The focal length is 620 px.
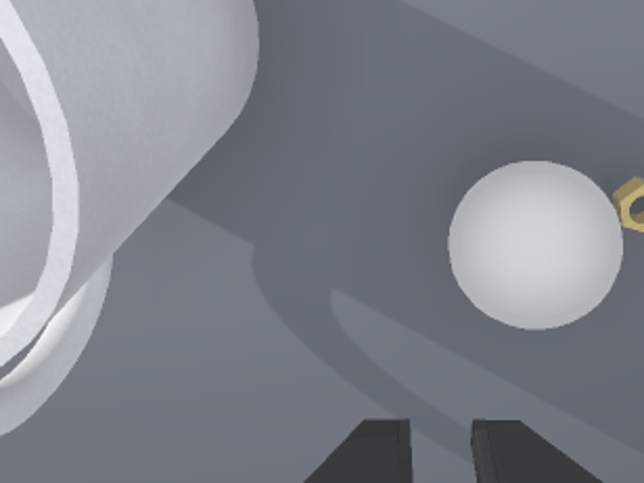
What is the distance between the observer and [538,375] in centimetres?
19.7

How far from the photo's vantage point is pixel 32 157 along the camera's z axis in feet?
0.532

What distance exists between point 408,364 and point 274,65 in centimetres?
10.3

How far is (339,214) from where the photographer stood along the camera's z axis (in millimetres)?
181

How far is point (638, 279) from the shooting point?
7.03 inches

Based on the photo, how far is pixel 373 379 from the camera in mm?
205

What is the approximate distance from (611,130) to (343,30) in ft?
0.250

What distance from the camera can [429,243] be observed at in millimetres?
181

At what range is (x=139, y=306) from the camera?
0.665 ft

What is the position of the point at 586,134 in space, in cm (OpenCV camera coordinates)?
(7.2, -2.9, 16.2)

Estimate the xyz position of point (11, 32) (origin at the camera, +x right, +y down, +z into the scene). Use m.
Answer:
(-0.032, -0.022, 0.066)

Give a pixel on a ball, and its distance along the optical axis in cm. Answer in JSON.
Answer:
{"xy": [536, 245], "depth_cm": 13.4}

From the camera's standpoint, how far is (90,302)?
16.0 centimetres
